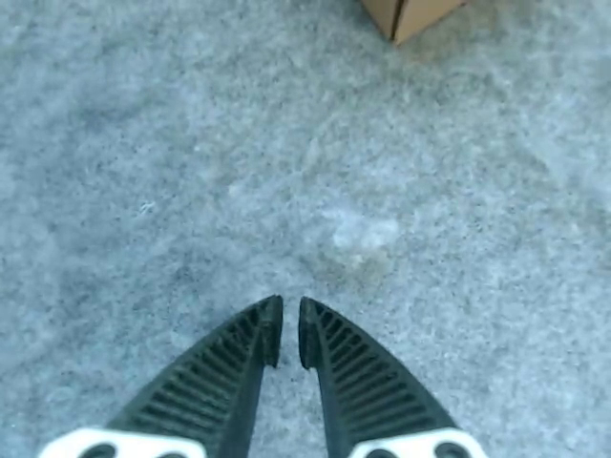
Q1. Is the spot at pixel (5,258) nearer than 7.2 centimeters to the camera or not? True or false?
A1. False.

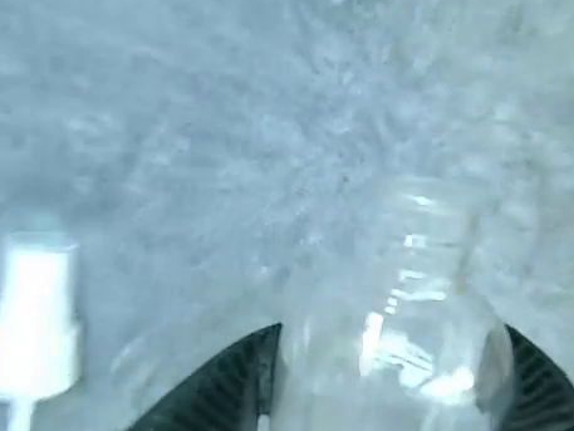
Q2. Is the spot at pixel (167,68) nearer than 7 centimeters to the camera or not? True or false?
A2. False.

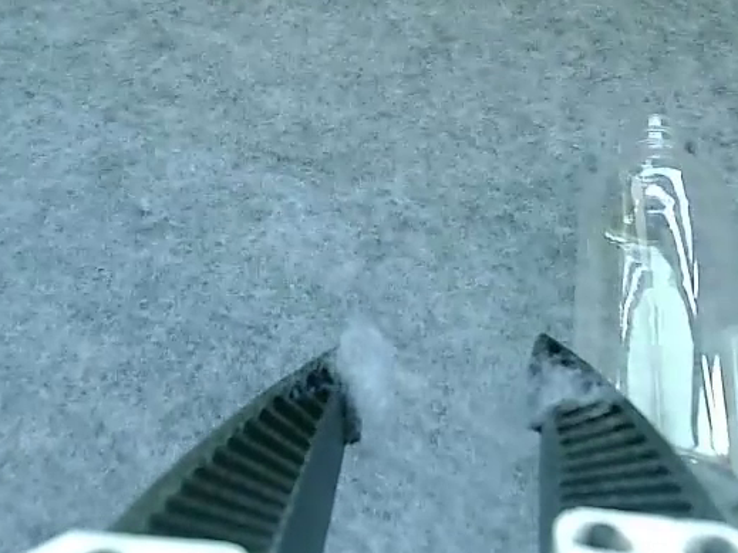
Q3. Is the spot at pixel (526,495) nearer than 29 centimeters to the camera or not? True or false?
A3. True.

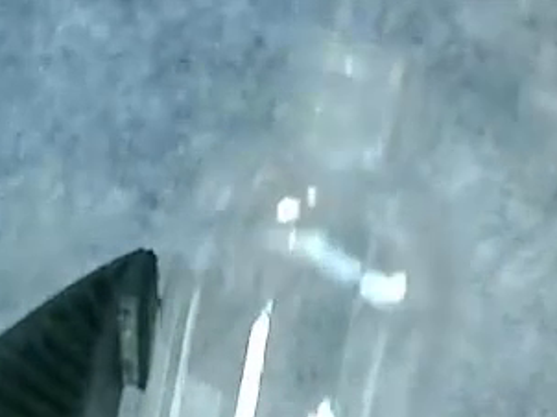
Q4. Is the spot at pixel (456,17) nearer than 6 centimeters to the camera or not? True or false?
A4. False.

